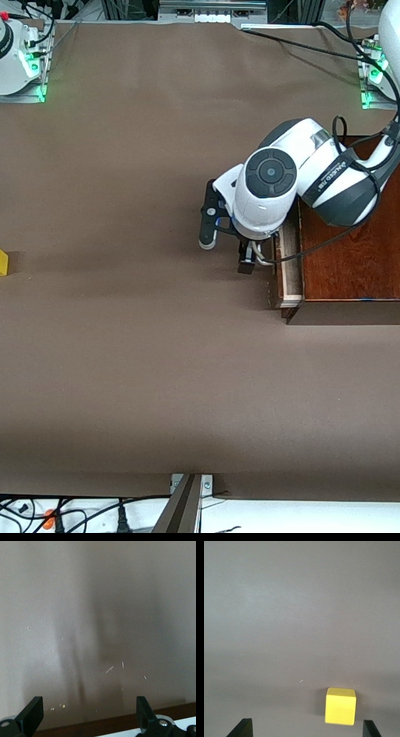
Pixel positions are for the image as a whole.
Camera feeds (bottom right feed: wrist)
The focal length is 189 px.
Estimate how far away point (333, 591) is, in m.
0.34
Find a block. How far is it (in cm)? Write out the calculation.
Location: (340, 706)
Edges: (339, 724), (342, 687)
Size in pixels = sqrt((342 - 339)^2 + (724 - 687)^2) = 37 px
Physical size ≈ 6.6 cm
Distance from the camera = focal length * physical size / size in pixels = 189 * 6.6 / 37 = 33.7 cm
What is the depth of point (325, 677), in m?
0.36
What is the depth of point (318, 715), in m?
0.37
